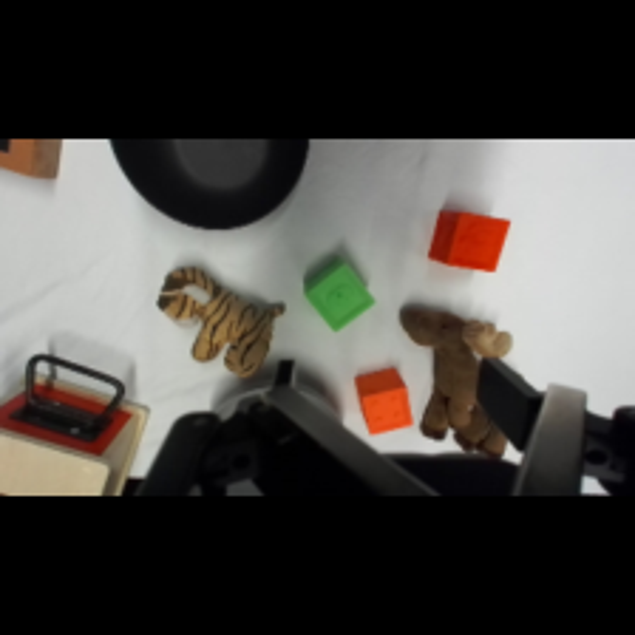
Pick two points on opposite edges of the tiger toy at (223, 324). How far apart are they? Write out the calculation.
Real span ≈ 12.1 cm
Endpoints: (161, 296), (269, 346)
Span in pixels = √((269 − 161)² + (346 − 296)²) = 119 px
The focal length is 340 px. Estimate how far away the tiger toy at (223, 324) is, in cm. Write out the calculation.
Depth = focal length × real span ÷ span in pixels = 340 × 12.1 ÷ 119 = 34.6 cm
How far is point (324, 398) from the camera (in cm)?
45.2
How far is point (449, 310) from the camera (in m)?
0.426
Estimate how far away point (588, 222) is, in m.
0.405
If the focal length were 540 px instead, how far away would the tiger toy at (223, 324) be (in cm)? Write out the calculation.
Depth = focal length × real span ÷ span in pixels = 540 × 12.1 ÷ 119 = 54.9 cm
